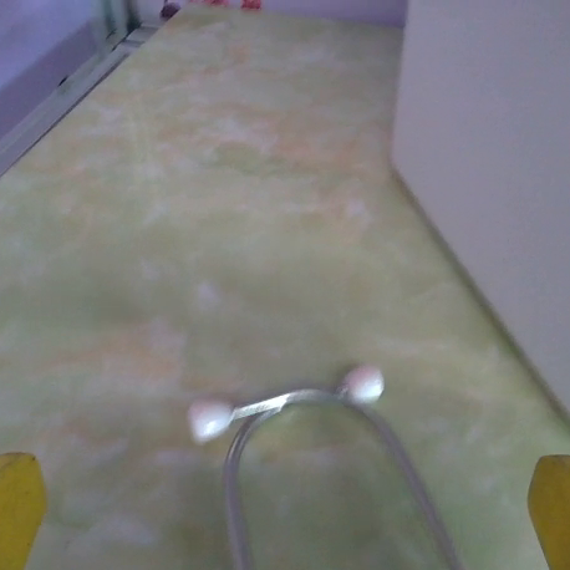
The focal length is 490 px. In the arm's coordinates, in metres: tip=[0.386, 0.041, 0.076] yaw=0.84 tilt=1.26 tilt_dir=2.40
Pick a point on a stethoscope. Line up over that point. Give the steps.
Stethoscope: pixel (362, 383)
Where the gripper would land: (278, 545)
Offset right in the image ≈ 0.028 m
Offset up in the image ≈ 0.051 m
Image right, in the arm's axes = (cos(yaw), sin(yaw)) = (cos(0.84), sin(0.84)) = (0.667, 0.745)
Image up, in the arm's axes = (-sin(yaw), cos(yaw)) = (-0.745, 0.667)
Move = offset right · image right + offset up · image up = 0.028 · (0.667, 0.745) + 0.051 · (-0.745, 0.667) = (-0.019, 0.055) m
New position = tip + move = (0.386, 0.041) + (-0.019, 0.055) = (0.367, 0.096) m
Distance to move = √((-0.019)² + 0.055²) = 0.058 m
Lined up already (within 0.02 m)? 0.058 ≥ 0.02, so no
